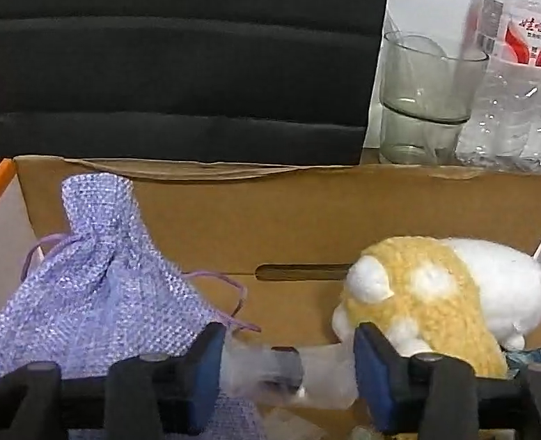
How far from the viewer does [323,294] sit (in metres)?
0.286

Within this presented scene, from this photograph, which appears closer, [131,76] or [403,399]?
[403,399]

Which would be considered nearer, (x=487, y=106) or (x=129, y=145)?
(x=129, y=145)

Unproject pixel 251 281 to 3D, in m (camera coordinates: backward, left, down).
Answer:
(-0.290, 0.011, 0.034)

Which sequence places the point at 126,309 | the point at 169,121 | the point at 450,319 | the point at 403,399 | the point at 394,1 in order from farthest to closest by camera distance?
the point at 394,1, the point at 169,121, the point at 450,319, the point at 126,309, the point at 403,399

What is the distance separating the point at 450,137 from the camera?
402mm

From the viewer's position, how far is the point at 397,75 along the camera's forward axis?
0.395m

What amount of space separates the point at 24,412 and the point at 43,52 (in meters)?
0.275

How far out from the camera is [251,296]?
0.919 ft

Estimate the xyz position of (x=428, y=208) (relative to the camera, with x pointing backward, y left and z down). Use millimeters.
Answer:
(-280, -87, -6)

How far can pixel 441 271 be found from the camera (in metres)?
0.216

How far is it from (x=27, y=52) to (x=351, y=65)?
20.4cm

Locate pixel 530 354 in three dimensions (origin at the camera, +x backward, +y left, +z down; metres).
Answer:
(-0.225, -0.125, 0.066)

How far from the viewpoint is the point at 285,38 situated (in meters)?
0.301

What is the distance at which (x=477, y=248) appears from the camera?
244mm

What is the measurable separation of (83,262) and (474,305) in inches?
6.17

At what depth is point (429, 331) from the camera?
0.191m

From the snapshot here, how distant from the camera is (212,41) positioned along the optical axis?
30.1 cm

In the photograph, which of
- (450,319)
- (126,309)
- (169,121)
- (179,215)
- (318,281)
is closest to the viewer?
(126,309)

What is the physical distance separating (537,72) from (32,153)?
1.293 feet

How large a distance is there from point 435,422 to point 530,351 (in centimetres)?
18.6

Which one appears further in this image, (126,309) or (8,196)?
(8,196)

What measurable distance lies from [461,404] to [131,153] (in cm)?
29.2
